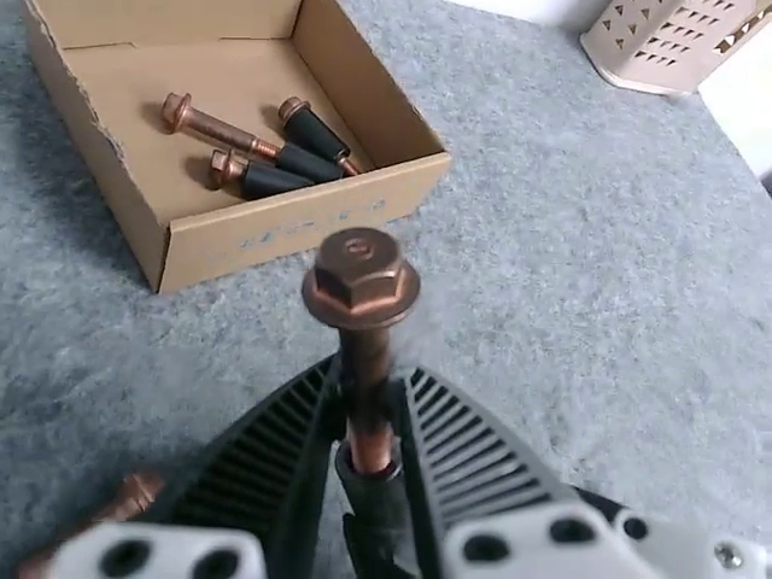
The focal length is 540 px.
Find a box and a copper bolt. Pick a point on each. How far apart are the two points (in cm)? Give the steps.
Box: pixel (111, 57), depth ≈ 28.0 cm
Copper bolt: pixel (360, 288), depth ≈ 9.5 cm
Offset across the image ≈ 18.2 cm
Depth offset = 28.0 − 9.5 = 18.5 cm
Total distance = √(offset across the image² + depth offset²) = √(18.2² + 18.5²) = 26.0 cm
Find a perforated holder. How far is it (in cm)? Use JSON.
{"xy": [660, 47], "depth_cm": 48.9}
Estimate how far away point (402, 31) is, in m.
0.403
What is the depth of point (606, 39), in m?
0.501
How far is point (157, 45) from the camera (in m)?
0.297
